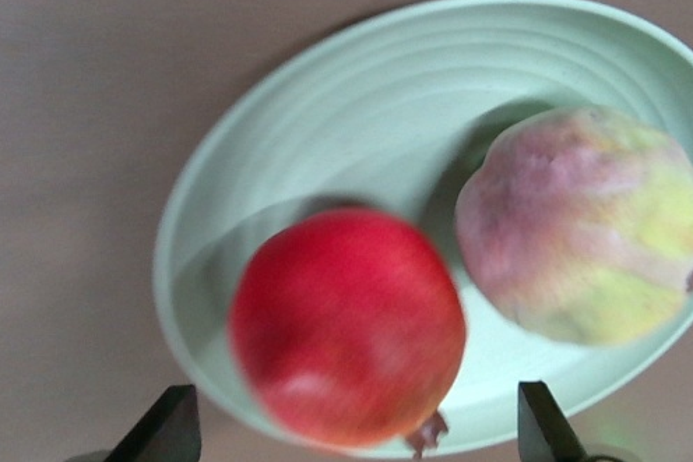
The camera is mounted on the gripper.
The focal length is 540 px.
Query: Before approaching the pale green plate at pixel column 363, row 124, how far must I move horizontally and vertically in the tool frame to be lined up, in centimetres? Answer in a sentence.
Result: To line the gripper up with the pale green plate at pixel column 363, row 124 in its own frame, it should move 0.1 centimeters to the right and 8.1 centimeters up.
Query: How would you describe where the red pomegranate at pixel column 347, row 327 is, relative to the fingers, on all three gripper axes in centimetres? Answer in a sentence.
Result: Reaching the red pomegranate at pixel column 347, row 327 means the fingers travel 0.2 centimeters to the left, 2.5 centimeters up and 1.2 centimeters back.
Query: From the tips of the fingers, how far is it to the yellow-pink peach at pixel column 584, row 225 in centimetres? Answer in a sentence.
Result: The gap from the gripper tips to the yellow-pink peach at pixel column 584, row 225 is around 8.3 centimeters.
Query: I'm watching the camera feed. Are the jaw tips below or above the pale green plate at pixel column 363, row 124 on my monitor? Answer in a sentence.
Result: In the picture, the jaw tips are below the pale green plate at pixel column 363, row 124.
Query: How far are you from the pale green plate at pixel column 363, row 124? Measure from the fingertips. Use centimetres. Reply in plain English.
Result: Straight-line range from the fingertips to the pale green plate at pixel column 363, row 124: 8.7 centimeters.
